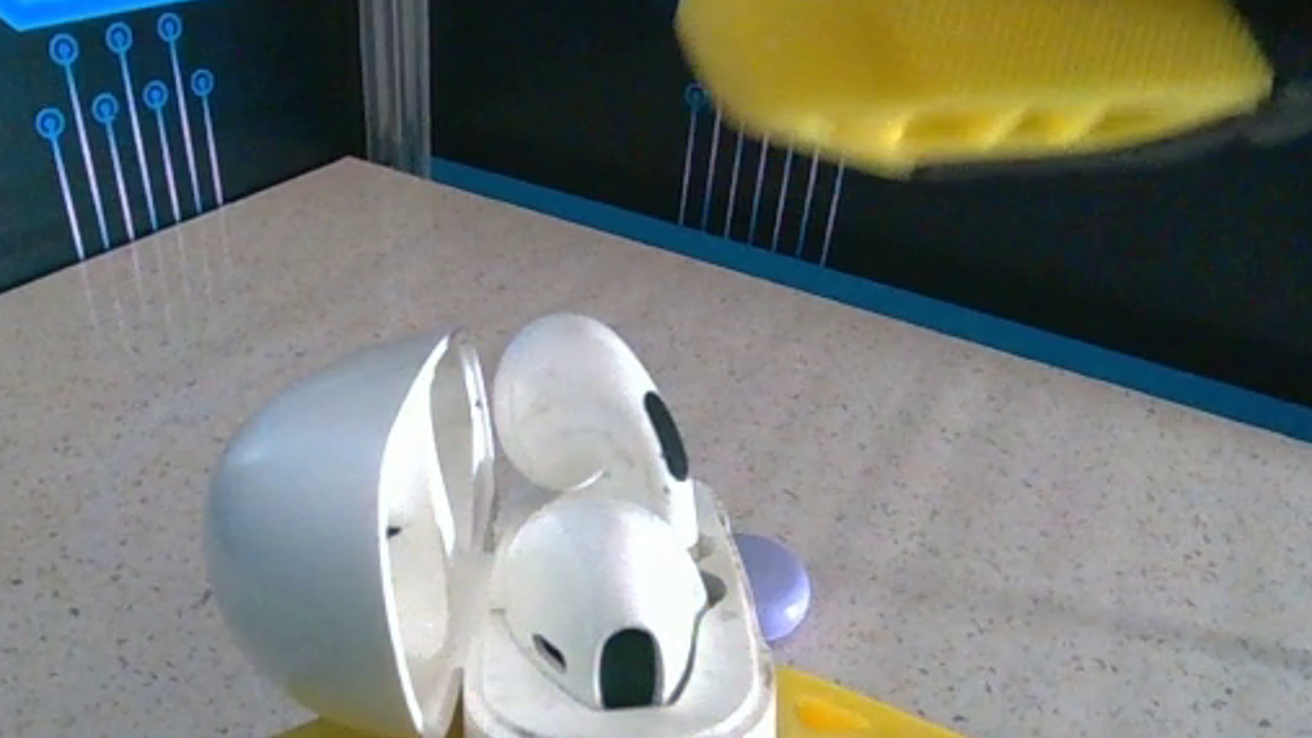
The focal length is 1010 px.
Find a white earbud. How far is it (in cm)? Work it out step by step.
Pixel: (583, 418)
Edge pixels: (498, 373), (684, 451)
Apparent size = √((684 - 498)² + (451 - 373)²) = 202 px
True size ≈ 1.7 cm
Distance = focal length × true size / apparent size = 1010 × 1.7 / 202 = 8.5 cm
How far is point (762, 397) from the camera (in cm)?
53.8
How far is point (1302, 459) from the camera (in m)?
0.517
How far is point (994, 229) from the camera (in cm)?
63.2
